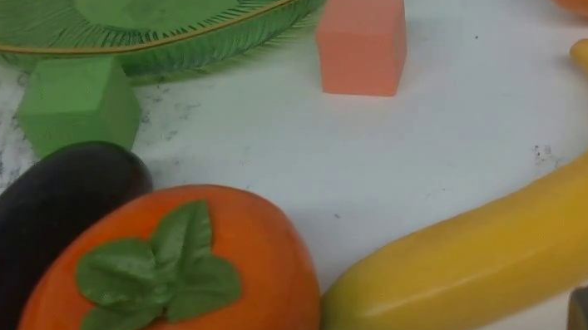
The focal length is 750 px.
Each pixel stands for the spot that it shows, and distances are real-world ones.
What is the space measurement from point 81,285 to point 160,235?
0.083 ft

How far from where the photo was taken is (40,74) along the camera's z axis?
1.108ft

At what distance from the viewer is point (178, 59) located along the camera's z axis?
36.1 centimetres

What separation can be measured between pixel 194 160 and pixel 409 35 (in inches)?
5.22

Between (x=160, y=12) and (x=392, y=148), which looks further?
(x=160, y=12)

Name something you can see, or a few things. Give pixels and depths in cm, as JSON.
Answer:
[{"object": "banana", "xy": [540, 238], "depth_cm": 24.2}]

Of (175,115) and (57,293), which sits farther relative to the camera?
(175,115)

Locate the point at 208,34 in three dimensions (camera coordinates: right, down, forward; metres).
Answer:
(-0.038, -0.059, 0.349)

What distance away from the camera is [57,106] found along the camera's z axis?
321 mm

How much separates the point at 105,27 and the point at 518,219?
0.27 metres

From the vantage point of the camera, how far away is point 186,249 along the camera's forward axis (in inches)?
8.72

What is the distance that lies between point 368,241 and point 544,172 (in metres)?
0.08

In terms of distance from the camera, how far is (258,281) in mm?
214

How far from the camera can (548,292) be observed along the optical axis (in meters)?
0.25

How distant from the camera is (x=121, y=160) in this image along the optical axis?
306 mm

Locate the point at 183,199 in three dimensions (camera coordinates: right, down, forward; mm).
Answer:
(-34, 11, 241)

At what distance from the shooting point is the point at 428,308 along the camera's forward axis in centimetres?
23.8

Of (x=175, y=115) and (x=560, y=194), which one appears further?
(x=175, y=115)
